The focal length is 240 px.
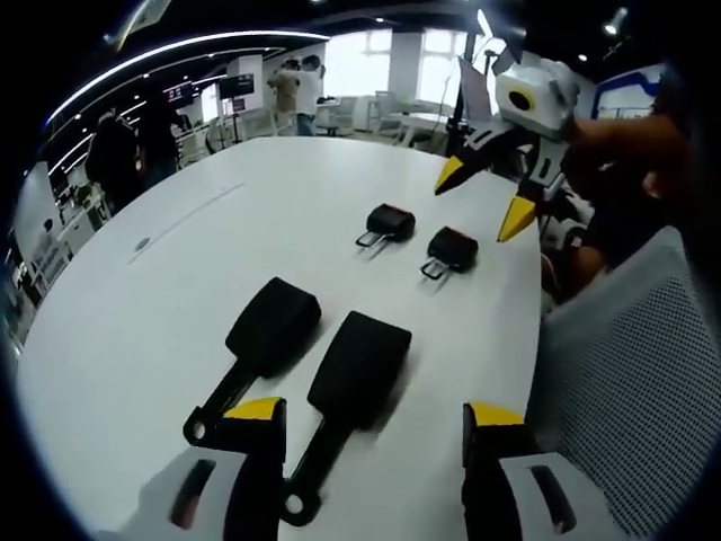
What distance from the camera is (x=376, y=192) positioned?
14.55 inches

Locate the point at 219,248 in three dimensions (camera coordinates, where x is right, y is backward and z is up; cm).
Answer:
(-19.4, -26.0, 4.9)

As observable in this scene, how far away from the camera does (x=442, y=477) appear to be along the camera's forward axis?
117 millimetres

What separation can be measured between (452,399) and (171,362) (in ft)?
0.799

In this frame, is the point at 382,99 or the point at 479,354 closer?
the point at 479,354

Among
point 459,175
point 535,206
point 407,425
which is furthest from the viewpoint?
point 459,175

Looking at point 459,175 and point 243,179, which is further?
point 243,179

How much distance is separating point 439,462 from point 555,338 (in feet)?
0.569

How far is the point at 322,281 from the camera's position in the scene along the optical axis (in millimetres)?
230

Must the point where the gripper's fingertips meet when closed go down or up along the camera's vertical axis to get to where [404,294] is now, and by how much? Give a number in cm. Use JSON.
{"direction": "up", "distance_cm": 5.1}

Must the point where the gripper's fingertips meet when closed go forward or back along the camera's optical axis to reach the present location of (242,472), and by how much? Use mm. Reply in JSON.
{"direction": "back", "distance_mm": 68}

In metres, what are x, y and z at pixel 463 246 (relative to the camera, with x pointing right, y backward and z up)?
(0.104, -0.250, 0.045)

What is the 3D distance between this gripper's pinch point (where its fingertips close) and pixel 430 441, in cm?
6.3

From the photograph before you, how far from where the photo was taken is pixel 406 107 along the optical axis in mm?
3047

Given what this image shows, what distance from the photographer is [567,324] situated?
0.186 metres

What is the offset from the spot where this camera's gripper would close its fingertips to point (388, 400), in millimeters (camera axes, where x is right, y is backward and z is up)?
(9, -41, -22)

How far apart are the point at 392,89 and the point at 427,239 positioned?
4.157m

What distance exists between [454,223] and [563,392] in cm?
25.8

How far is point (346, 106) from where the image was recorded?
3.303m

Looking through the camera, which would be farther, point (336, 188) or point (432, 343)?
point (336, 188)

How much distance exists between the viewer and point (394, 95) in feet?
9.330

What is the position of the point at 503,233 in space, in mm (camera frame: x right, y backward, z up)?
(120, -189, 48)

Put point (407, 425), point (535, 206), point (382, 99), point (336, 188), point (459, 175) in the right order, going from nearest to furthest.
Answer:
point (407, 425)
point (535, 206)
point (459, 175)
point (336, 188)
point (382, 99)

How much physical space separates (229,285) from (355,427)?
0.186 meters

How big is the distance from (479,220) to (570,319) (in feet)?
0.677

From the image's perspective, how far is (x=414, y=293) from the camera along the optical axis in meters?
0.225

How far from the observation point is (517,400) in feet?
0.498
